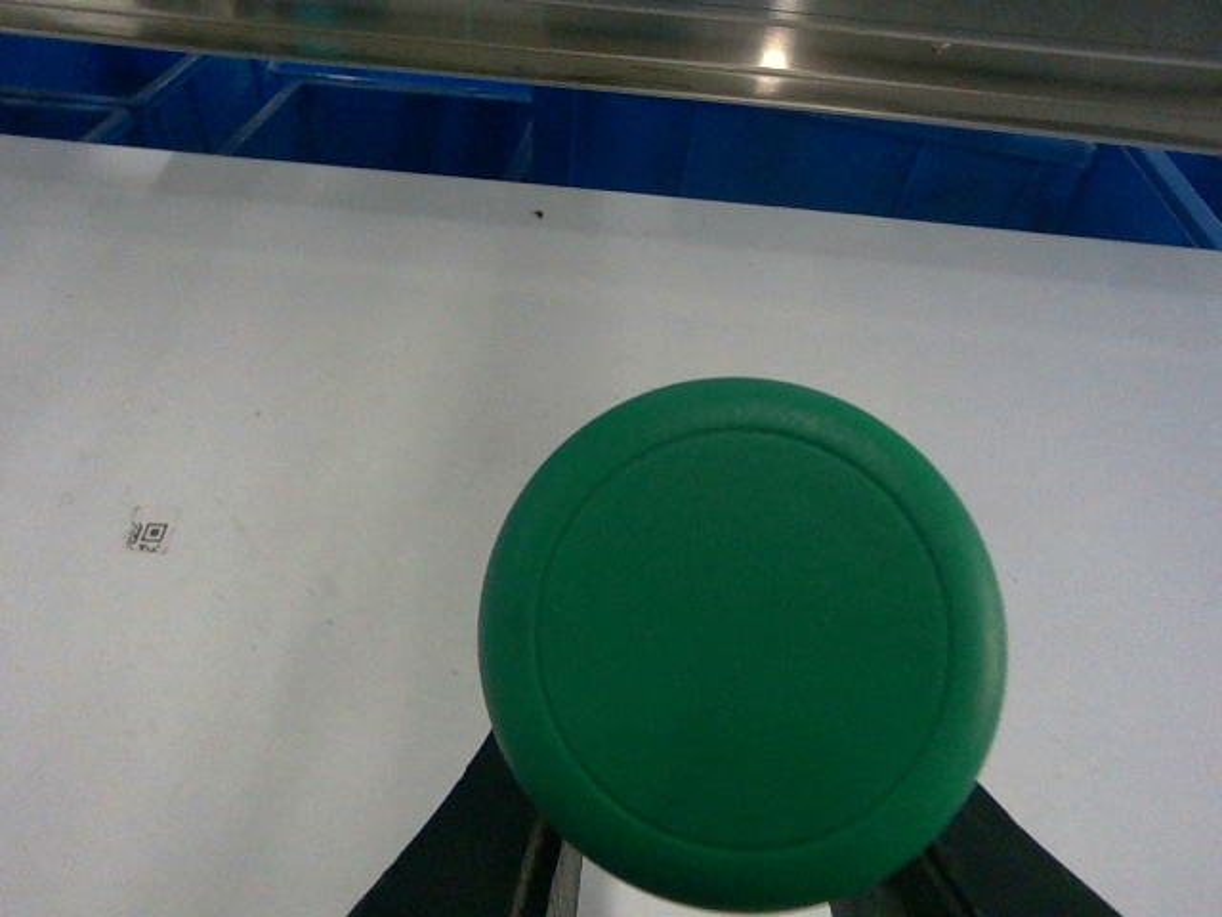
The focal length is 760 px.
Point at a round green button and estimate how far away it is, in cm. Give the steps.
Pixel: (745, 631)
Edge pixels: (480, 643), (1003, 643)
Apparent size = 1003 − 480 = 523 px
Physical size ≈ 4.3 cm
Distance from the camera = focal length × physical size ÷ apparent size = 760 × 4.3 ÷ 523 = 6.2 cm
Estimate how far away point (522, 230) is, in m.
0.39
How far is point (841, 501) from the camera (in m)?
0.06
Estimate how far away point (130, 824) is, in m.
0.23
